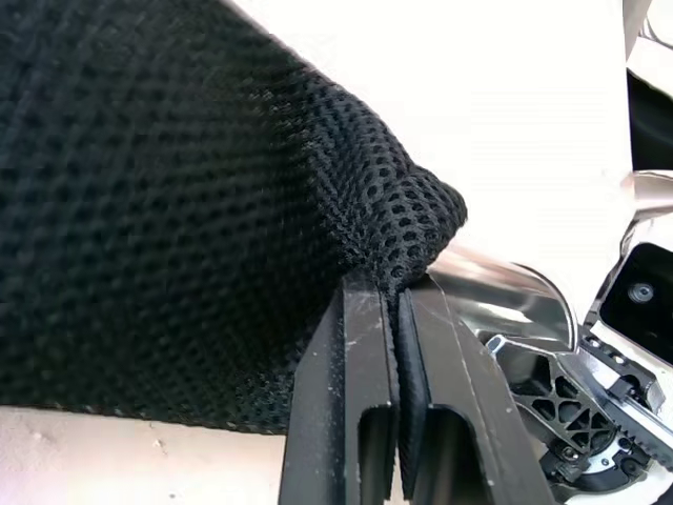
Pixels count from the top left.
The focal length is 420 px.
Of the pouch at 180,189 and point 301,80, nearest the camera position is the pouch at 180,189.
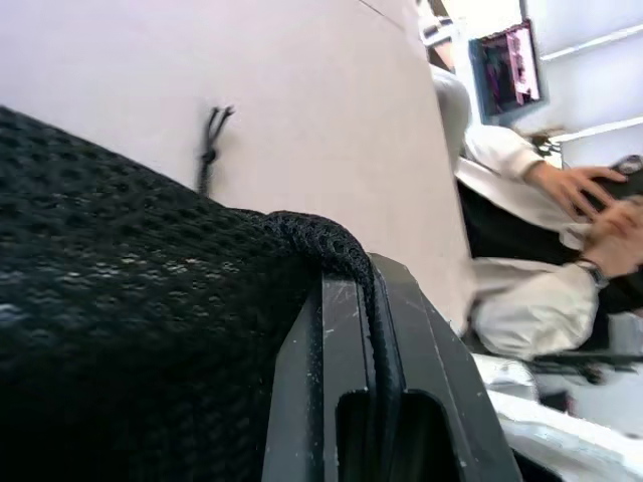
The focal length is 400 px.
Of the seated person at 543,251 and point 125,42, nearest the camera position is point 125,42.
